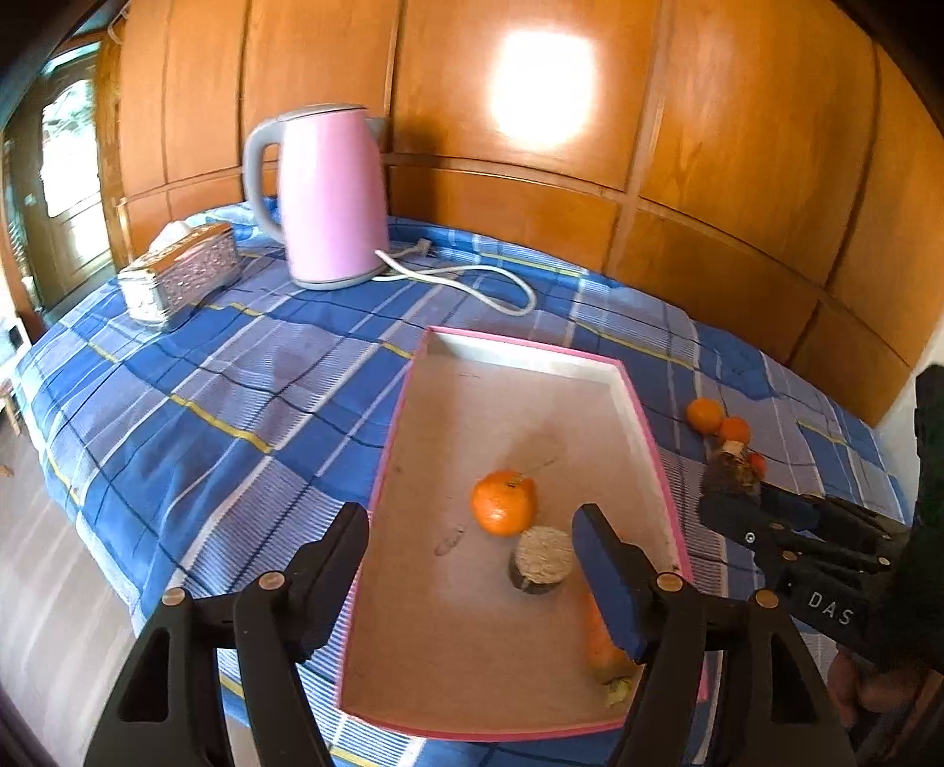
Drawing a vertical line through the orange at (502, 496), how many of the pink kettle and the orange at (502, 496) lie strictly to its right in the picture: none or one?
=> none
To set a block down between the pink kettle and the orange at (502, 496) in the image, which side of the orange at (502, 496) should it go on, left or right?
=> left
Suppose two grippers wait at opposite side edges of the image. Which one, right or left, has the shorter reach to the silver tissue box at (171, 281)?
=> left
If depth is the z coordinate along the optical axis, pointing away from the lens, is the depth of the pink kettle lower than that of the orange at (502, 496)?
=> no
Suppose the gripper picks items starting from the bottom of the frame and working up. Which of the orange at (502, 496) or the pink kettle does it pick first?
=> the orange
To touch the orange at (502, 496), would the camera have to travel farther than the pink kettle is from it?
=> no
